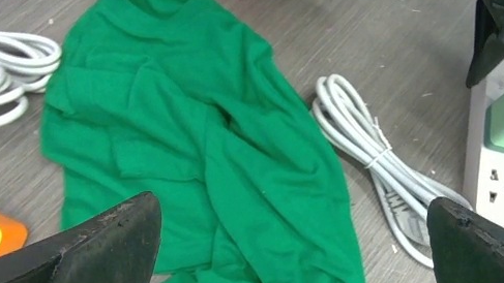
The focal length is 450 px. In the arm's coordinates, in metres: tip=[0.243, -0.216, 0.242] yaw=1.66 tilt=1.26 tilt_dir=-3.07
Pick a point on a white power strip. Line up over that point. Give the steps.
White power strip: at (499, 171)
Going straight down, the gripper lands at: (278, 272)
Error right in the image ≈ 0.182 m
Error up in the image ≈ 0.082 m
Image right, in the arm's axes = (cos(yaw), sin(yaw)) = (cos(1.66), sin(1.66)) = (-0.089, 0.996)
Image up, in the arm's axes = (-sin(yaw), cos(yaw)) = (-0.996, -0.089)
Move = error right × image right + error up × image up = 0.182 × (-0.089, 0.996) + 0.082 × (-0.996, -0.089) = (-0.098, 0.174) m
New position = tip + move = (0.243, -0.216) + (-0.098, 0.174) = (0.145, -0.042) m
Length of the move = √((-0.098)² + 0.174²) = 0.200 m
Lined up before the move (within 0.02 m)? 0.200 ≥ 0.02, so no
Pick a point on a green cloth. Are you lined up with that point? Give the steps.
Green cloth: at (179, 122)
Going straight down, the gripper lands at: (278, 272)
Error right in the image ≈ -0.083 m
Error up in the image ≈ 0.117 m
Image right, in the arm's axes = (cos(yaw), sin(yaw)) = (cos(1.66), sin(1.66)) = (-0.089, 0.996)
Image up, in the arm's axes = (-sin(yaw), cos(yaw)) = (-0.996, -0.089)
Move = error right × image right + error up × image up = -0.083 × (-0.089, 0.996) + 0.117 × (-0.996, -0.089) = (-0.109, -0.093) m
New position = tip + move = (0.243, -0.216) + (-0.109, -0.093) = (0.134, -0.309) m
Length of the move = √((-0.109)² + (-0.093)²) = 0.143 m
Lined up (within 0.02 m)? 0.143 ≥ 0.02, so no
